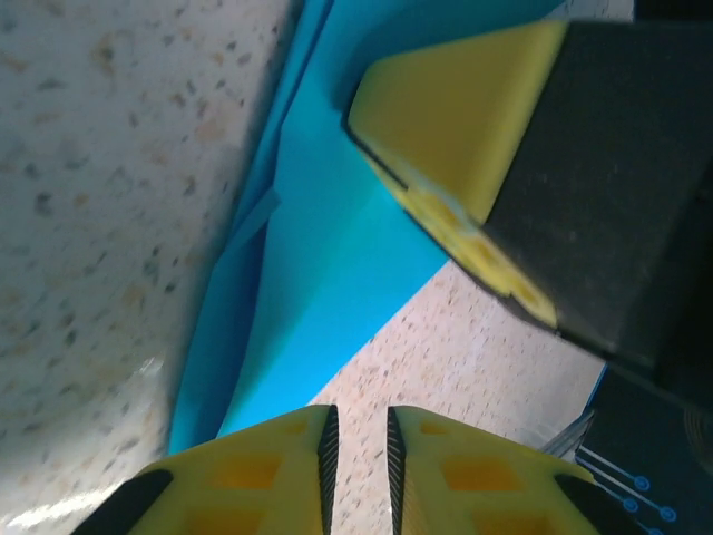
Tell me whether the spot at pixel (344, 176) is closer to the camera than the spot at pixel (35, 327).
no
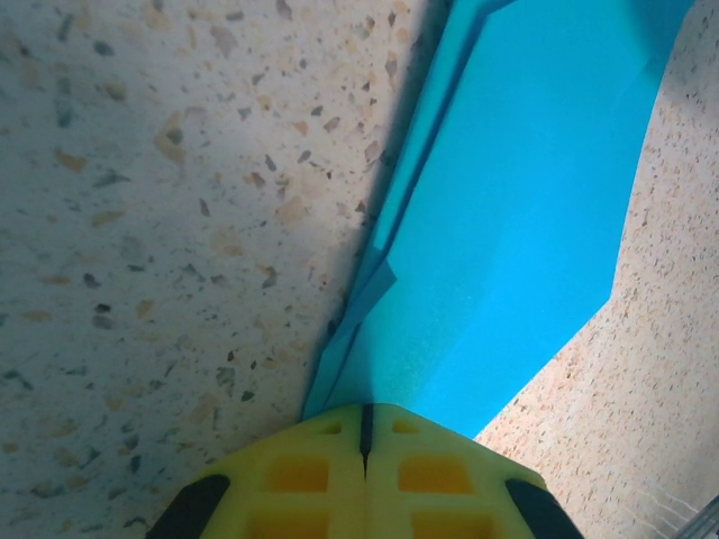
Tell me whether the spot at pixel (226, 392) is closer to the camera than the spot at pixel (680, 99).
yes
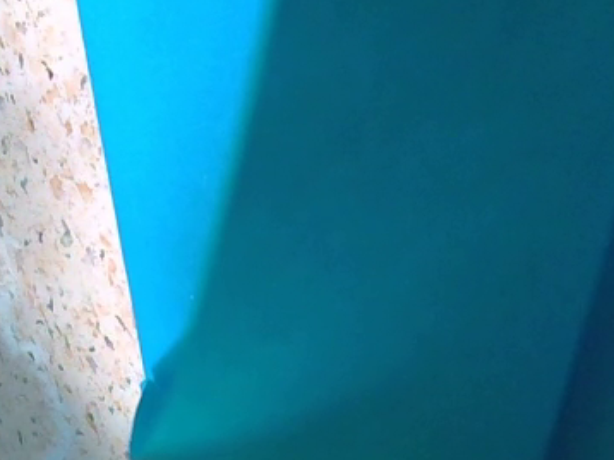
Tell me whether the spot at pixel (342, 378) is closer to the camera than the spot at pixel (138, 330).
yes
